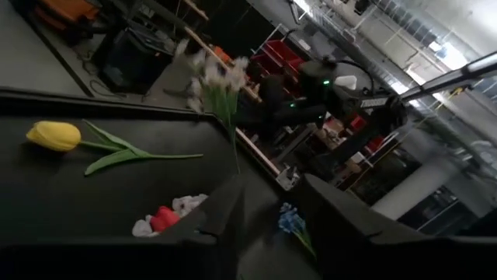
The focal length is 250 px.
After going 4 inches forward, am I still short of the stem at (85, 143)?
yes
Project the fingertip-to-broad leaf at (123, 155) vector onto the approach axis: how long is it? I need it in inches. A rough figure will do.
9 inches
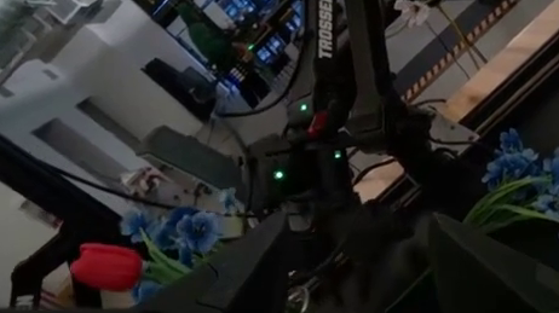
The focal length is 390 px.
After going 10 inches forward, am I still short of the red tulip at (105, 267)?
no
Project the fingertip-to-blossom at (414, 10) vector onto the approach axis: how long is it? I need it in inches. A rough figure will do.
10 inches
